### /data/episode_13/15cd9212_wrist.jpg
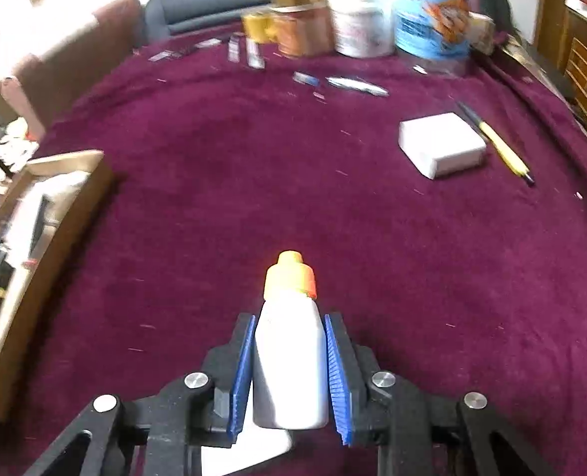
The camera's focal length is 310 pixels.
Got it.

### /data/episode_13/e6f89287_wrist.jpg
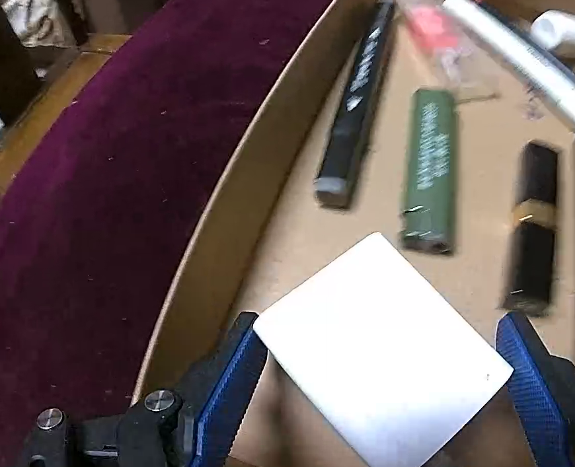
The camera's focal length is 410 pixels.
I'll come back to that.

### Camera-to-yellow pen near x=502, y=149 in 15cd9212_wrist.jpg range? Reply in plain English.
0.225 m or so.

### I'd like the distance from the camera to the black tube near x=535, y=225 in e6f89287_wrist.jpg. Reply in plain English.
Close to 0.129 m.

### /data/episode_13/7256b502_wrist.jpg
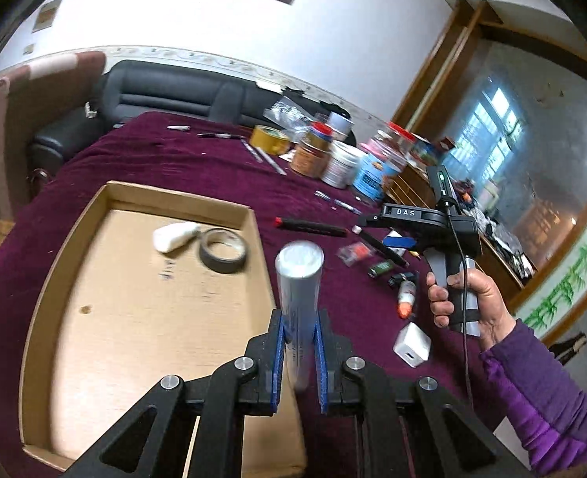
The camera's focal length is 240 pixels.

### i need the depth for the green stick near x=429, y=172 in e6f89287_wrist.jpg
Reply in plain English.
I'd estimate 0.149 m.

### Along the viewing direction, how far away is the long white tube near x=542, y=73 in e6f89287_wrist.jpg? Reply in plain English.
It's roughly 0.173 m from the lens.

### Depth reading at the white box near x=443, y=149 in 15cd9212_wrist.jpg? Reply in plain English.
I'd estimate 0.206 m.

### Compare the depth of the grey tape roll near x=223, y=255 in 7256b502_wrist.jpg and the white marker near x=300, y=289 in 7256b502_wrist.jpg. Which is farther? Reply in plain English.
Farther: the grey tape roll

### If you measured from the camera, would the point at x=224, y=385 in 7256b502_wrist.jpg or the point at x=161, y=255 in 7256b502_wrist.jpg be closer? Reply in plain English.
Pretty sure it's the point at x=224, y=385 in 7256b502_wrist.jpg.

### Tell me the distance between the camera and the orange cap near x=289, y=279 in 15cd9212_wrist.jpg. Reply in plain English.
Approximately 0.122 m.

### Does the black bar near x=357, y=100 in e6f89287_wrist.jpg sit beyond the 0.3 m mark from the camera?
no

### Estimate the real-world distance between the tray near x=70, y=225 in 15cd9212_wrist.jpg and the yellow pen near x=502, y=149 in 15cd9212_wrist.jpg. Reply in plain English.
Roughly 0.410 m in a straight line.

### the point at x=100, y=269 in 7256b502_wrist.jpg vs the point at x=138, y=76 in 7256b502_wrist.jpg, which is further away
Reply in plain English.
The point at x=138, y=76 in 7256b502_wrist.jpg is deeper.

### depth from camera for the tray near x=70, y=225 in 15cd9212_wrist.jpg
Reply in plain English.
Somewhere near 0.239 m.

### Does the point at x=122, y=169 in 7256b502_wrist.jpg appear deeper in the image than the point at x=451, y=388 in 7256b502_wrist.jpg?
yes

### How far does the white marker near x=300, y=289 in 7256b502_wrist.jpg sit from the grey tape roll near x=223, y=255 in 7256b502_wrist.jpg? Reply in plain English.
That's roughly 0.207 m.

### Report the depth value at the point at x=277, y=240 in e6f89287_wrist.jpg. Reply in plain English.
Looks like 0.157 m.

